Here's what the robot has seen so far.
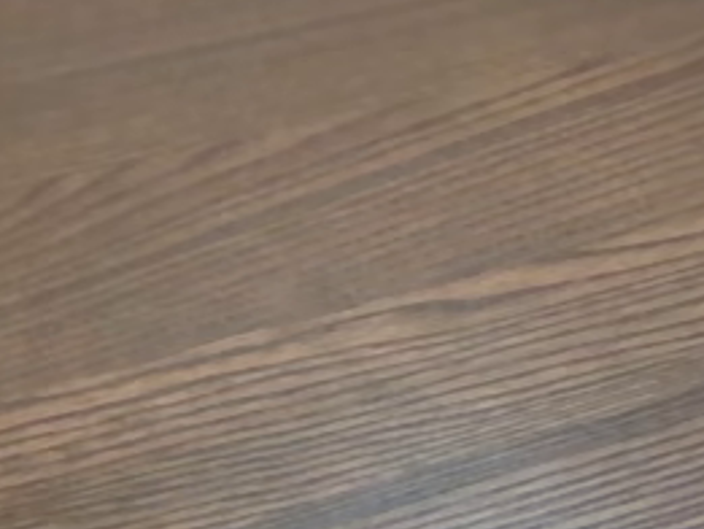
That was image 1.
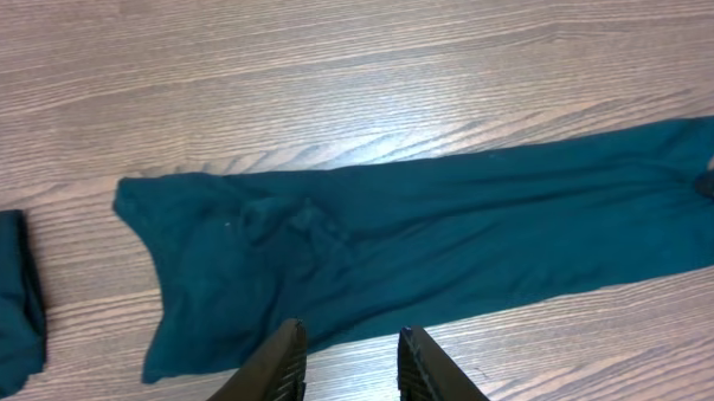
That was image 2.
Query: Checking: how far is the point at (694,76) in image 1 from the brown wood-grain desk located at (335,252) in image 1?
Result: ~21.0 centimetres
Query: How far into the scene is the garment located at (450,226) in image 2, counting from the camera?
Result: Somewhere near 41.6 centimetres.
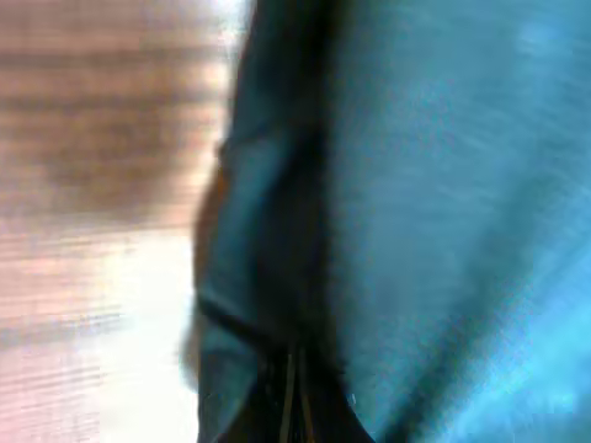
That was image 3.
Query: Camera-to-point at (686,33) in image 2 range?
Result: Roughly 46.5 centimetres.
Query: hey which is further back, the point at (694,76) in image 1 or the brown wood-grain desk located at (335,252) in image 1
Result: I think the point at (694,76) in image 1.
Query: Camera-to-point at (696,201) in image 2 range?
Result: Roughly 44.3 centimetres from the viewpoint.
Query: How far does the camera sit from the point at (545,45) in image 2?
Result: Its depth is about 44.9 centimetres.
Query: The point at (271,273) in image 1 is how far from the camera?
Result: The depth is 33.4 centimetres.
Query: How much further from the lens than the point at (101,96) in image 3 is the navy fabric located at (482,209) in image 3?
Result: Depth difference is 2.7 centimetres.
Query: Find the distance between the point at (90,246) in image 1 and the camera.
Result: That's 34.8 centimetres.
